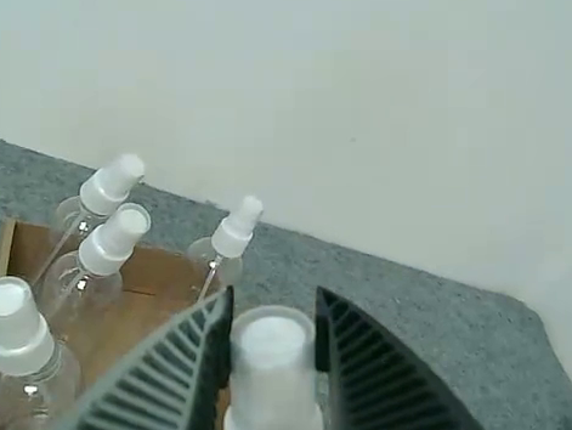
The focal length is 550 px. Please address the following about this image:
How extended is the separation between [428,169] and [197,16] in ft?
1.061

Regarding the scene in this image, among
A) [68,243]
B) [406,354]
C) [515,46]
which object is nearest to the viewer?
[406,354]

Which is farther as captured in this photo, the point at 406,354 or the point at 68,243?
the point at 68,243

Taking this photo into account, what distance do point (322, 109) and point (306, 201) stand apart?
12.9cm

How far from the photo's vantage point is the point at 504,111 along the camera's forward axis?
0.617 meters

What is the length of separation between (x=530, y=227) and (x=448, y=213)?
136 millimetres

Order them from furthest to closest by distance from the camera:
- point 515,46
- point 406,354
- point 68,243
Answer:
point 515,46 > point 68,243 > point 406,354

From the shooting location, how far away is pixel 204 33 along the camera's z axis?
0.523 m

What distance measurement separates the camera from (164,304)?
0.479 m

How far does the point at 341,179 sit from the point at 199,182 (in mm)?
168

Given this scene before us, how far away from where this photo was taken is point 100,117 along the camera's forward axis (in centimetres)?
56.4

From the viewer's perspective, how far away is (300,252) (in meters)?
0.670

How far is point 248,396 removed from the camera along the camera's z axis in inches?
4.96

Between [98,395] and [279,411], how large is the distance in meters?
0.050

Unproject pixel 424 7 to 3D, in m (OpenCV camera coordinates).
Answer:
(0.133, -0.198, 0.525)

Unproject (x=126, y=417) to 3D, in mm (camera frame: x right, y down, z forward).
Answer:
(-25, 32, 87)

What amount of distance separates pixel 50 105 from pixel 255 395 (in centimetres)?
49.4

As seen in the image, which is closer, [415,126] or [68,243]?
[68,243]

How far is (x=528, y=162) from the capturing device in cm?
67.6

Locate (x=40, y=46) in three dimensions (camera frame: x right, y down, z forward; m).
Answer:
(-0.221, -0.151, 0.510)

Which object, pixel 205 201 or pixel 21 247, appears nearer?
pixel 21 247

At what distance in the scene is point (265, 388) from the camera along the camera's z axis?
124 millimetres

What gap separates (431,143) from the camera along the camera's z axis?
64.1cm
